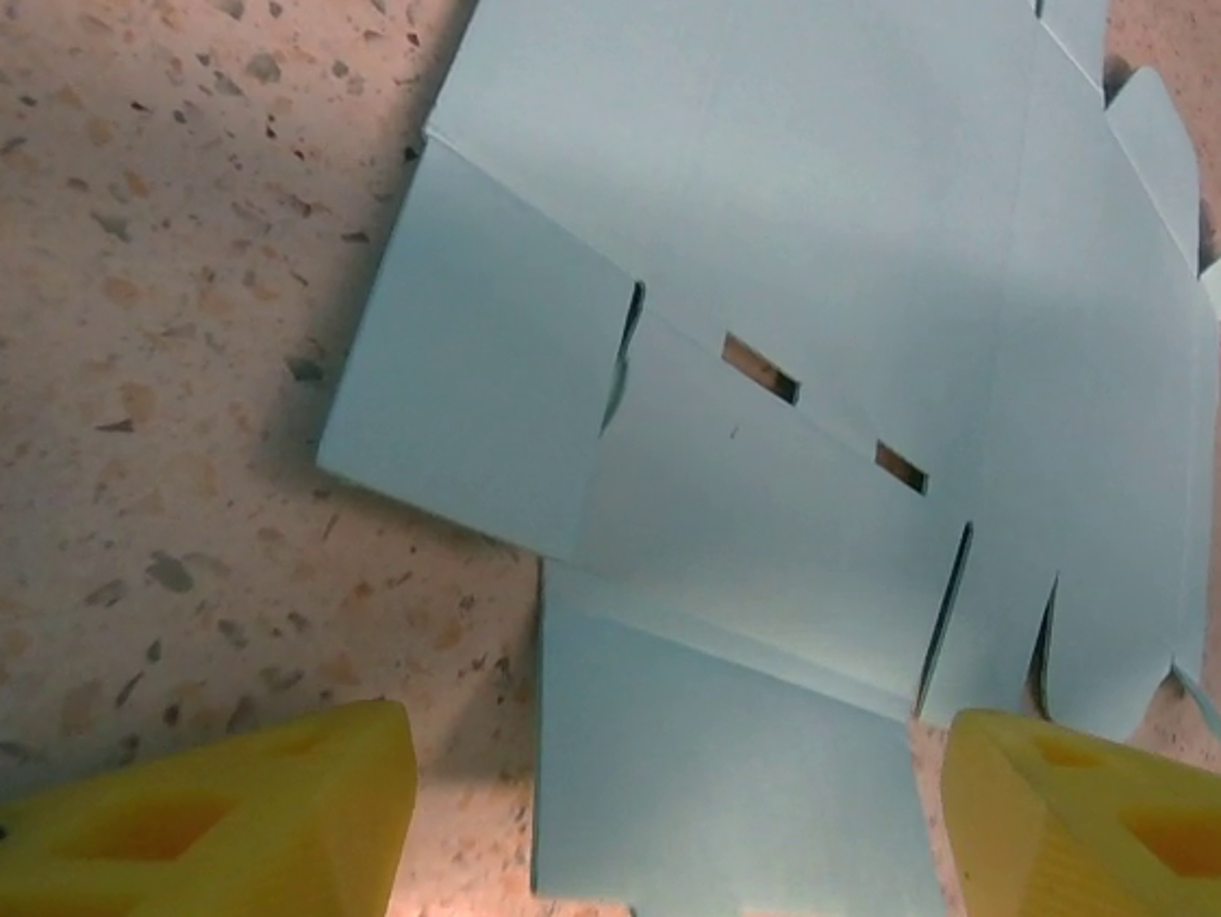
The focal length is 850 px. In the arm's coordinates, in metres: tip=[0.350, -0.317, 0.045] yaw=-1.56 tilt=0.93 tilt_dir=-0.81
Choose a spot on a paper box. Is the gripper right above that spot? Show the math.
Paper box: at (841, 201)
Going straight down, the gripper lands at: (542, 711)
Error right in the image ≈ 0.071 m
Error up in the image ≈ 0.089 m
Image right, in the arm's axes = (cos(yaw), sin(yaw)) = (cos(-1.56), sin(-1.56)) = (0.011, -1.000)
Image up, in the arm's axes = (-sin(yaw), cos(yaw)) = (1.000, 0.011)
Move = error right × image right + error up × image up = 0.071 × (0.011, -1.000) + 0.089 × (1.000, 0.011) = (0.090, -0.070) m
Target = tip + move = (0.350, -0.317) + (0.090, -0.070) = (0.440, -0.387) m
Length of the move = √(0.090² + (-0.070)²) = 0.114 m
Lined up (within 0.02 m)? 0.114 ≥ 0.02, so no
